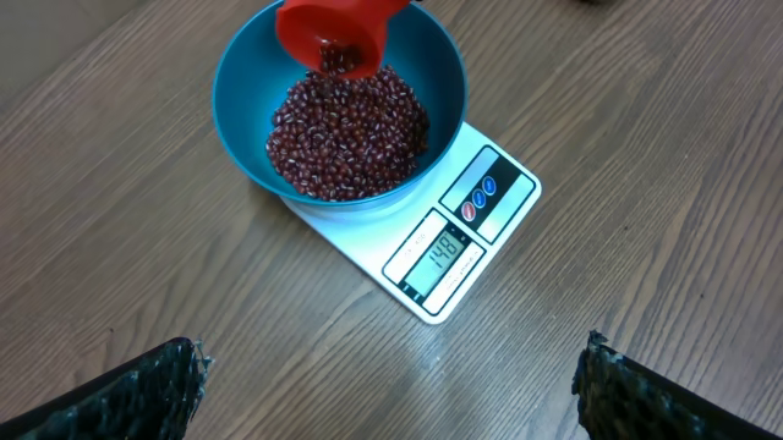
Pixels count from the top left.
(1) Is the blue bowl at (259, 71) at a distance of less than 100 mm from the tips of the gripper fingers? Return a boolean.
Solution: False
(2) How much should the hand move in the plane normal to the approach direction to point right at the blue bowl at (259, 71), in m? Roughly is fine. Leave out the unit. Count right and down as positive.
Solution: (-0.10, -0.04)
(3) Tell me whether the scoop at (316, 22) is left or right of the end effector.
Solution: left
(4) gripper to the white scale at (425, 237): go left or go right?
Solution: right
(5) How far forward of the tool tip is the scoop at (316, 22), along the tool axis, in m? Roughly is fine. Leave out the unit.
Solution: 0.18
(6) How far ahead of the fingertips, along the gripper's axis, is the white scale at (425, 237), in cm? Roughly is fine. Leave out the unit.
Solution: 20
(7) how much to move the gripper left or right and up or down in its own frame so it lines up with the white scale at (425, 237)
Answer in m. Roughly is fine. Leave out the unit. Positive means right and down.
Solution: (0.02, 0.08)
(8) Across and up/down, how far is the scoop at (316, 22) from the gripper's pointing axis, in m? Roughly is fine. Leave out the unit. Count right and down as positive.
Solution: (-0.04, -0.07)
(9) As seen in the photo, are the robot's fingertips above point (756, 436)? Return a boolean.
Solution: True
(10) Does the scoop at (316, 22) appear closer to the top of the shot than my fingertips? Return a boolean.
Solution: True
